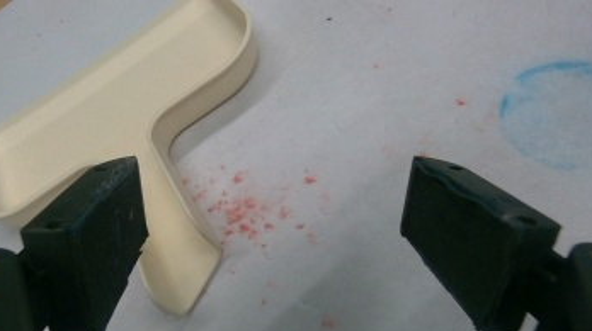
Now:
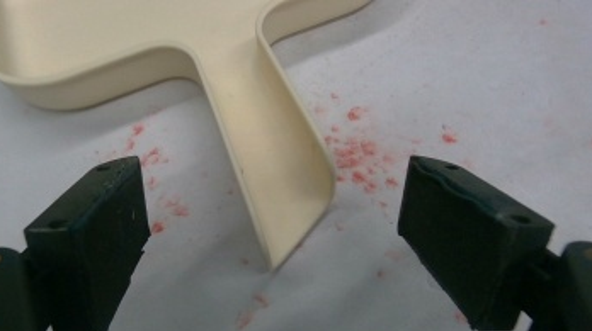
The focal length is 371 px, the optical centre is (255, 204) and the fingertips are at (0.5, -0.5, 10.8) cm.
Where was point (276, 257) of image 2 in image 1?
[186, 305]
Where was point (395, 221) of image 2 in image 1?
[275, 256]
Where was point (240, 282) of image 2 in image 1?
[164, 330]
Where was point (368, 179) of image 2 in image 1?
[251, 227]
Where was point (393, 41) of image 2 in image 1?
[264, 110]
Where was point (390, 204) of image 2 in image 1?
[269, 244]
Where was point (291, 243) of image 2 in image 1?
[196, 292]
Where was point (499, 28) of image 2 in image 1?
[342, 79]
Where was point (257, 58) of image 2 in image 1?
[152, 161]
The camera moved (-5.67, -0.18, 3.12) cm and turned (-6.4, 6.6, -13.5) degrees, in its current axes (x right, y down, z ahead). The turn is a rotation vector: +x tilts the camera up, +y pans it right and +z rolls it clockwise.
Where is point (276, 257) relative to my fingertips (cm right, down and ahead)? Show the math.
Match in image 1: (186, 305)
Lens distortion: small
With the camera's turn undone = (186, 305) rotated by (6.4, -6.6, 13.5) degrees = (126, 240)
Disparity in x = 126 - 276 = -150 px
Pixels from centre = 126 - 255 = -129 px
Depth = (focal length * move right - pixels from centre * move ahead) / disparity = (371 * (-5.67) - (-129) * 3.12) / (-150) = (-2103.57 - (-402.48)) / (-150) = -1701.09 / (-150) = 11.3 cm
Right of the camera = (x - centre x) * depth / focal length = (276 - 255) * 11.3 / 371 = 0.6 cm
Down from the camera = (y - centre y) * depth / focal length = (257 - 204) * 11.3 / 371 = 1.6 cm
Offset = (right, down, depth) - fingertips = (0.6, 1.6, 11.3) - (0.5, -0.5, 10.8) = (0.1, 2.1, 0.5) cm
Between the fingers? no
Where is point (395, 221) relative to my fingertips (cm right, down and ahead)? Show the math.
Match in image 1: (275, 256)
Lens distortion: small
With the camera's turn undone = (275, 256) rotated by (6.4, -6.6, 13.5) degrees = (225, 213)
Disparity in x = 225 - 395 = -170 px
Pixels from centre = 225 - 255 = -30 px
Depth = (focal length * move right - pixels from centre * move ahead) / disparity = (371 * (-5.67) - (-30) * 3.12) / (-170) = (-2103.57 - (-93.6)) / (-170) = -2009.97 / (-170) = 11.8 cm
Right of the camera = (x - centre x) * depth / focal length = (395 - 255) * 11.8 / 371 = 4.5 cm
Down from the camera = (y - centre y) * depth / focal length = (221 - 204) * 11.8 / 371 = 0.5 cm
Offset = (right, down, depth) - fingertips = (4.5, 0.5, 11.8) - (0.5, -0.5, 10.8) = (4.0, 1.0, 1.0) cm
Between the fingers? maybe
